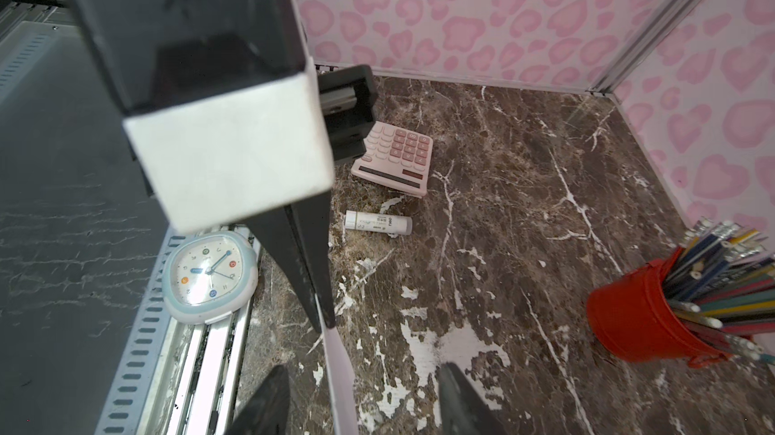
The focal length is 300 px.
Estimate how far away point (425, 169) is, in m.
0.495
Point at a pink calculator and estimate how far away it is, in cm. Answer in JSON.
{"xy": [394, 156], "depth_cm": 50.0}
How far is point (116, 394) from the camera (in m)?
0.325
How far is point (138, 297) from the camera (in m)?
0.373
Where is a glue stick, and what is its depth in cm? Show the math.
Position in the image: (378, 222)
Edges: (345, 219), (411, 226)
Apparent size = sqrt((411 - 345)**2 + (226 - 219)**2) = 66 px
Actual size ~ 9.7 cm
Depth = focal length * actual size / apparent size = 300 * 9.7 / 66 = 44.1 cm
